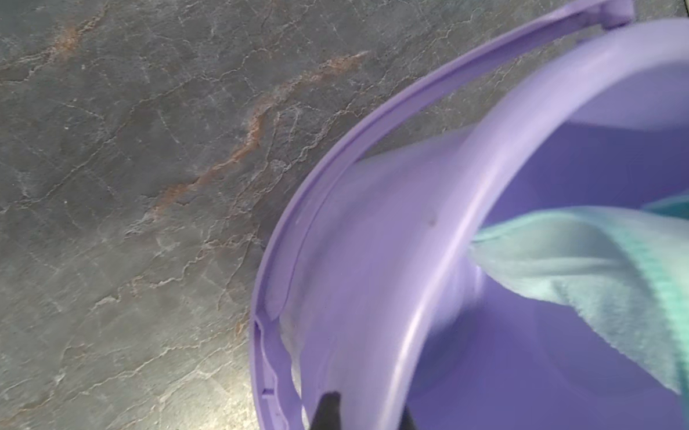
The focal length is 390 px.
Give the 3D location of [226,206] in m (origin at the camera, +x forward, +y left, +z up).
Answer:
(0.250, 0.075, 0.006)

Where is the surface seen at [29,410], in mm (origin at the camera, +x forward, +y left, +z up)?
(219, 170, -98)

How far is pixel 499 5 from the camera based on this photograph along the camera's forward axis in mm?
320

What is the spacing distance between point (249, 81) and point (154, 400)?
192 mm

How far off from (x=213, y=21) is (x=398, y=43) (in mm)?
132

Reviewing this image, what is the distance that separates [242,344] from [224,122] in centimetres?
13.3

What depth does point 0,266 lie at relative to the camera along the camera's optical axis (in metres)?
0.21

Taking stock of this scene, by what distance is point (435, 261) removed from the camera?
66mm

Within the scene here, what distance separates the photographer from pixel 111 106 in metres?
0.23

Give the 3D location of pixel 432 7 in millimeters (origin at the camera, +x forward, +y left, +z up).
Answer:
(299, -70, 153)

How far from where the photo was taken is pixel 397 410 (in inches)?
2.63

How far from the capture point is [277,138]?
26.0 centimetres

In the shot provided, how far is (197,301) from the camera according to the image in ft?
0.80

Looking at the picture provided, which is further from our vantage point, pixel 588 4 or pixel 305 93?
pixel 305 93

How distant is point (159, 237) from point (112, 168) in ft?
0.15

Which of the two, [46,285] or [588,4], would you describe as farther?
[46,285]

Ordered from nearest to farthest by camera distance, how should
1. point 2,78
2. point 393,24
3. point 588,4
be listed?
1. point 588,4
2. point 2,78
3. point 393,24

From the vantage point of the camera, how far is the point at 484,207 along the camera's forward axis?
0.224ft

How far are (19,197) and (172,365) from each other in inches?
4.83

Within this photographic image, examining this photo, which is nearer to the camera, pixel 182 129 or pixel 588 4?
pixel 588 4

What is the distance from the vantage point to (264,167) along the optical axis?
0.845 feet

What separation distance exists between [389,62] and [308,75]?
0.06 meters

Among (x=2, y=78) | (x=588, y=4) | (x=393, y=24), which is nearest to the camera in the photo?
(x=588, y=4)
